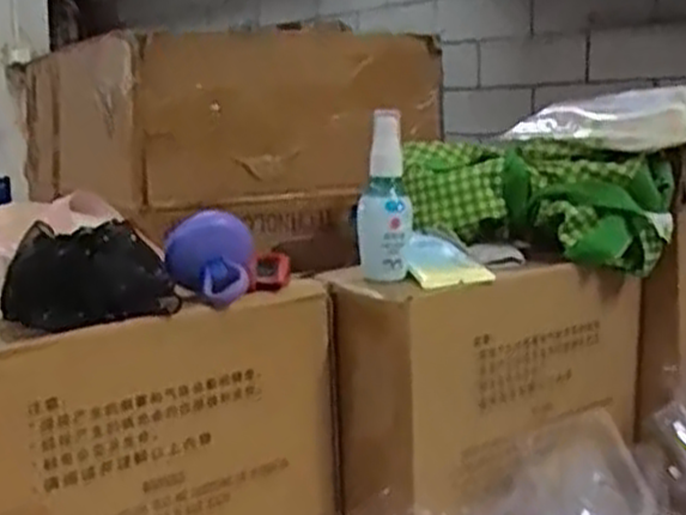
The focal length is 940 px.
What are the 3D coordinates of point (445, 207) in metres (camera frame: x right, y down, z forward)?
(0.085, -0.041, 0.772)

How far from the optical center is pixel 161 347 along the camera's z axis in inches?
22.61

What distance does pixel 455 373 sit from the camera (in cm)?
65.6

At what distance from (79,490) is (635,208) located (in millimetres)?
450

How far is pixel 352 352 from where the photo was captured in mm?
676

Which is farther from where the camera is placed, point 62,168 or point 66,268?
point 62,168

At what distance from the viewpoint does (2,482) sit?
0.518 meters

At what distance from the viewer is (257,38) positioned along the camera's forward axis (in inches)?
32.92

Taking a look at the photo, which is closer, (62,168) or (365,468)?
(365,468)

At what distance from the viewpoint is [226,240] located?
0.624 metres

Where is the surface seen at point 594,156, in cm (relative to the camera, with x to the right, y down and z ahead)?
(20.3, -8.2, 75.9)

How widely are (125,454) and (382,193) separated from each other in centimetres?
25.0

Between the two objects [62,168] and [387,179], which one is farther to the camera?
[62,168]

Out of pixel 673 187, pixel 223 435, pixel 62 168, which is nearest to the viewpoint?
pixel 223 435

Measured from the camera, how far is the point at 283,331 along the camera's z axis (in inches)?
24.97

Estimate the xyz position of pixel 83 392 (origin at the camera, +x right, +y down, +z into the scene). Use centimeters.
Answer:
(-15.0, 7.8, 54.0)

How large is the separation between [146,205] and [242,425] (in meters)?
0.270

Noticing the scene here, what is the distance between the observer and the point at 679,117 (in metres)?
0.720

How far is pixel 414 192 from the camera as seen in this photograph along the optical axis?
2.568ft

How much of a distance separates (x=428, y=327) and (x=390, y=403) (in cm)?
6.1

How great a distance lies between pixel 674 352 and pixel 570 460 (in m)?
0.148

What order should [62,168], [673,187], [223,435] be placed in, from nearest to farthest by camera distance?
[223,435] → [673,187] → [62,168]

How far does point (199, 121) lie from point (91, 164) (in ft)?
1.054
